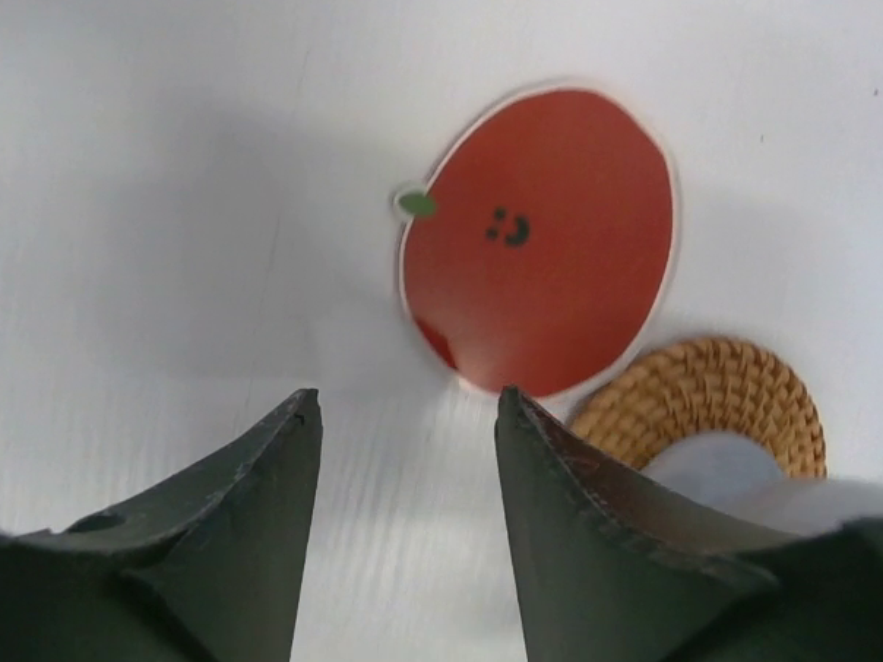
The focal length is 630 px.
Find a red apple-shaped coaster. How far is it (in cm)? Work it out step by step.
Location: (538, 238)
Opposite edges: (469, 380), (617, 105)
Size in pixels = sqrt((617 - 469)^2 + (380 - 105)^2) = 312 px
Physical size: about 8.3 cm
Distance from the camera = focal length * physical size / size in pixels = 630 * 8.3 / 312 = 16.8 cm
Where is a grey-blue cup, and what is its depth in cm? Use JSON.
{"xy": [758, 481], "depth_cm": 18.2}
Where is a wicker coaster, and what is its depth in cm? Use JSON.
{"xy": [705, 393], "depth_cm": 18.5}
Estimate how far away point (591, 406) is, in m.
0.178
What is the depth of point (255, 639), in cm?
8.7
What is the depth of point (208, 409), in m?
0.152
